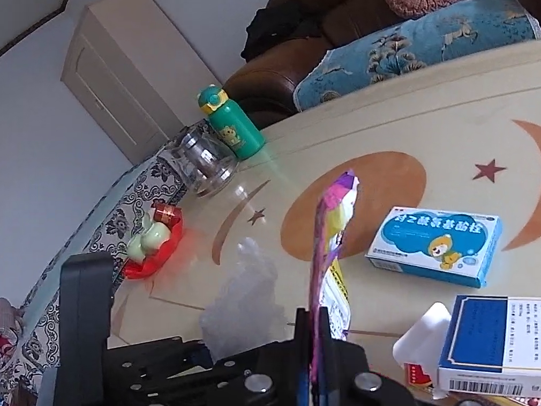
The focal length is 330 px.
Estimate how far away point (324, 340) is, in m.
0.102
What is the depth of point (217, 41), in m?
2.161
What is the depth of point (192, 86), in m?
2.326
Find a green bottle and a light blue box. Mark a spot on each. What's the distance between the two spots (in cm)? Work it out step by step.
Green bottle: pixel (227, 118), depth: about 71.9 cm
Light blue box: pixel (438, 244), depth: about 25.9 cm
Gap in the image plane: about 41.5 cm
Depth gap = 71.9 - 25.9 = 46.0 cm
Straight-line distance = sqrt(gap in the image plane^2 + depth gap^2) = sqrt(41.5^2 + 46.0^2) = 62.0 cm
